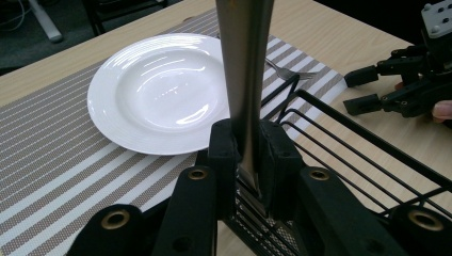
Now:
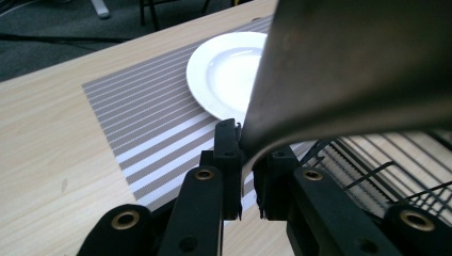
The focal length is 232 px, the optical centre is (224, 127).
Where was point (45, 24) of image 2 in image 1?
out of view
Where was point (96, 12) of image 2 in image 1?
[47, 36]
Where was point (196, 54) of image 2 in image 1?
[104, 70]
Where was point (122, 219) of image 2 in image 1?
on the gripper
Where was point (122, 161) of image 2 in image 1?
[4, 221]
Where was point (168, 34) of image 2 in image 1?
[83, 50]
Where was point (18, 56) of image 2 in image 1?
out of view
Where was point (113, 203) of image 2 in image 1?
out of view
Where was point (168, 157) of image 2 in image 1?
[69, 203]
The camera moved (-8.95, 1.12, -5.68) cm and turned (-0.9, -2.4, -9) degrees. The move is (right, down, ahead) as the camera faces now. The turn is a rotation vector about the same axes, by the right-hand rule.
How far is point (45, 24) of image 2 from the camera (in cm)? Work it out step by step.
Same point in image 1: out of view, so can't triangulate
Depth by eye ≈ 139.8 cm
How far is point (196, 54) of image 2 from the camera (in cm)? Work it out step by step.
Same point in image 1: (104, 70)
Lens distortion: small
With the camera's turn undone = (104, 70) rotated by (0.9, 2.4, 9) degrees = (126, 50)
Disparity in x = 126 - 196 = -70 px
Pixels from centre = 126 - 224 = -98 px
Depth = (focal length · move right - pixels from centre · move ahead) / disparity = (232 · (-8.95) - (-98) · (-5.68)) / (-70) = (-2076.4 - 556.64) / (-70) = -2633.04 / (-70) = 37.6 cm
